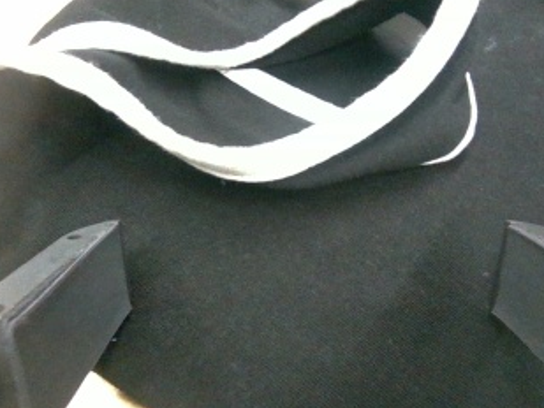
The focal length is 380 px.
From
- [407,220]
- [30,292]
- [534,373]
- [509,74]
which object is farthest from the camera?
[509,74]

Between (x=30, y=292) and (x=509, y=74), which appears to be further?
(x=509, y=74)

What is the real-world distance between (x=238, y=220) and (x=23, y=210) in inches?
2.25

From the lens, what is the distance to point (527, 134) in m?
0.128

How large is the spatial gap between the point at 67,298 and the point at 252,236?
0.048m

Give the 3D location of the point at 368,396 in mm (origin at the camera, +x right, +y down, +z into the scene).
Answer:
(22, 43, 84)

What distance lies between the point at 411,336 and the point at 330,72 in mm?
89

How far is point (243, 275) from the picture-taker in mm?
97

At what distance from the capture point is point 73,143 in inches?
4.33

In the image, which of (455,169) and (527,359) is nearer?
(527,359)

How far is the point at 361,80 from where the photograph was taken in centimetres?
13.2

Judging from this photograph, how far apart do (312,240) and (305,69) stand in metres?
0.063

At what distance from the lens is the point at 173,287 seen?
3.73 inches

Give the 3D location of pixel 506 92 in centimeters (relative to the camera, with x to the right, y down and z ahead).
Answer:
(8.9, -4.3, 14.3)

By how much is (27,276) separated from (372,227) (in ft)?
0.263

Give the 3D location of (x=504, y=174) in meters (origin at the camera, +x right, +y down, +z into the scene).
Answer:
(0.072, -0.009, 0.117)

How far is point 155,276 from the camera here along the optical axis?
96 mm

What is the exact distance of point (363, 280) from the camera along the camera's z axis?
9.6cm

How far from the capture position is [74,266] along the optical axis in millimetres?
69

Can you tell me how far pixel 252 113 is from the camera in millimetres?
116

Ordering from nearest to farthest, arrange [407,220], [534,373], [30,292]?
[30,292], [534,373], [407,220]

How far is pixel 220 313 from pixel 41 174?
6.4cm

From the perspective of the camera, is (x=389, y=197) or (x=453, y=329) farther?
(x=389, y=197)
